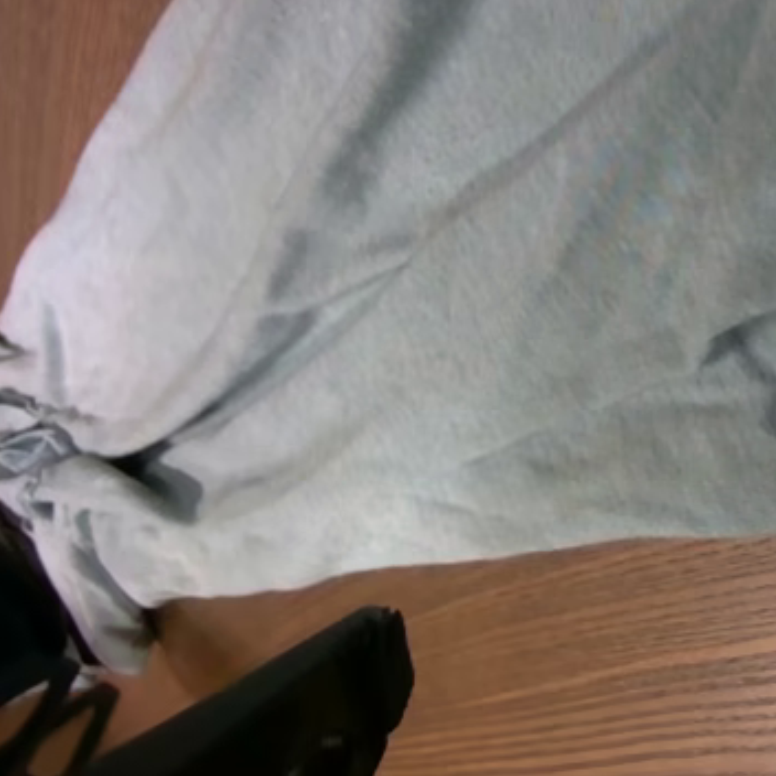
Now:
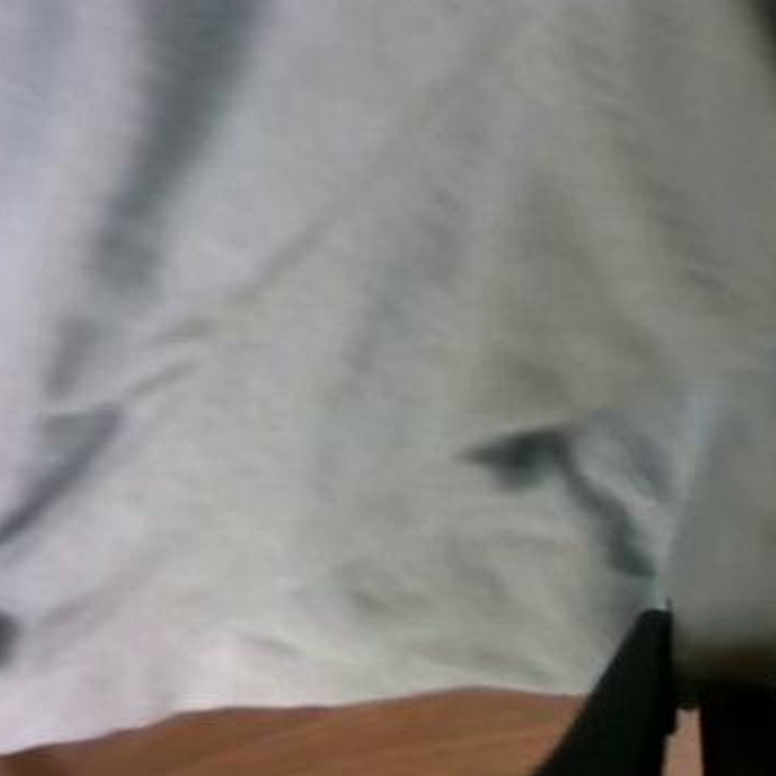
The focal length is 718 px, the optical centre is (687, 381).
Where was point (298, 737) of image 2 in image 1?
[436, 617]
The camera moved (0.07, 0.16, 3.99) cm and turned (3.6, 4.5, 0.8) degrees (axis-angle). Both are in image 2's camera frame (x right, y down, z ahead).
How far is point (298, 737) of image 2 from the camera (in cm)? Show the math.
Match in image 1: (436, 617)
Lens distortion: small
Corrected for the turn = (436, 617) rotated by (-3.6, -4.5, -0.8) degrees = (368, 681)
Shift in x = 368 - 298 = 70 px
Pixels from centre = 368 - 687 = -319 px
Depth = (focal length × move right - pixels from centre × move ahead) / shift = (718 × 0.07 - (-319) × 3.99) / 70 = (50.26 - (-1272.81)) / 70 = 1323.07 / 70 = 18.9 cm
